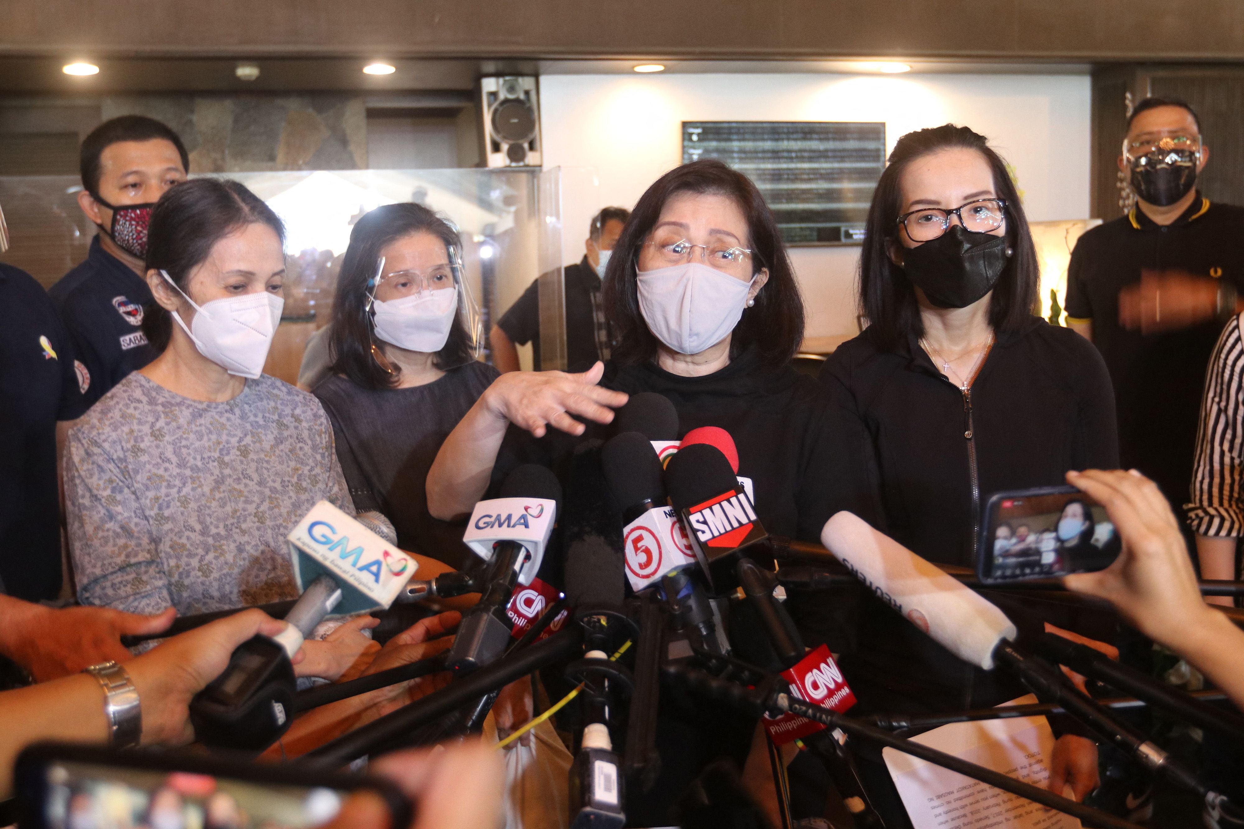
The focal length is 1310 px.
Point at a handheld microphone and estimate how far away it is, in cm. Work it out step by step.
Pixel: (265, 660)
Edge pixels: (213, 745), (370, 531)
Size in the image = √((370 − 213)² + (745 − 531)²) = 265 px
Real size ≈ 20.2 cm
Depth = focal length × real size ÷ size in the image = 1310 × 20.2 ÷ 265 = 99.9 cm
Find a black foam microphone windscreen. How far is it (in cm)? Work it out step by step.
Pixel: (592, 535)
Edge pixels: (586, 441), (596, 607)
Size in the image = √((596 − 586)² + (607 − 441)²) = 166 px
Real size ≈ 14.9 cm
Depth = focal length × real size ÷ size in the image = 1310 × 14.9 ÷ 166 = 117.6 cm
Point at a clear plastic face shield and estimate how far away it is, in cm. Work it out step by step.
Pixel: (426, 310)
Edge pixels: (367, 282), (483, 337)
Size in the image = √((483 − 367)² + (337 − 282)²) = 128 px
Real size ≈ 18.3 cm
Depth = focal length × real size ÷ size in the image = 1310 × 18.3 ÷ 128 = 187.3 cm
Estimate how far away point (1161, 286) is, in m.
2.43
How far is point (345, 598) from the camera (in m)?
1.01
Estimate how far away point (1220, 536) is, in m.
1.63
